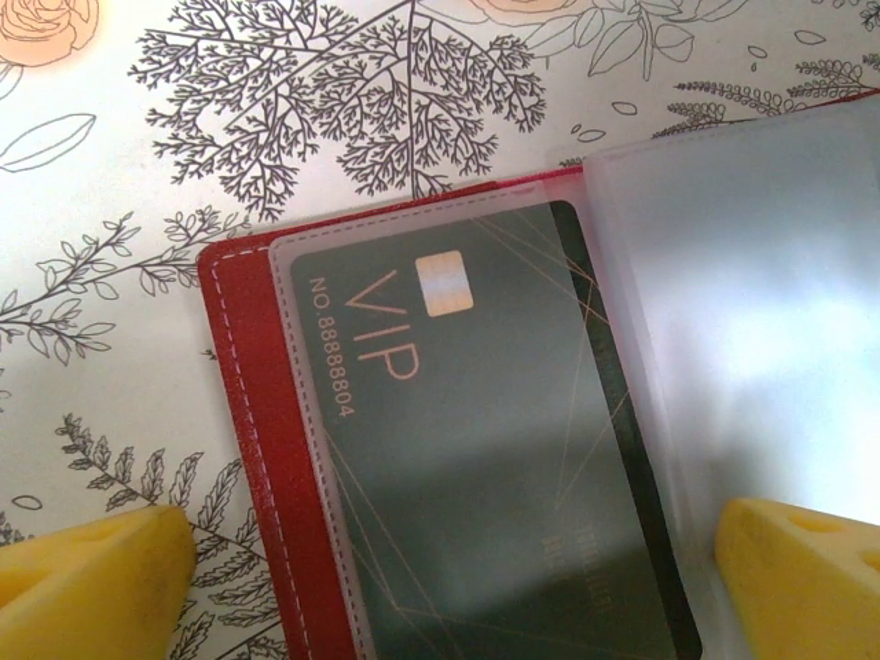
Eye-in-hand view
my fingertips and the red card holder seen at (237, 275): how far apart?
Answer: 5.9 cm.
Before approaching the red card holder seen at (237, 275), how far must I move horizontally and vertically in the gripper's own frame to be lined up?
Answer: Left 3.9 cm; up 3.9 cm.
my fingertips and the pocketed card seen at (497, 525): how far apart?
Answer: 0.8 cm.
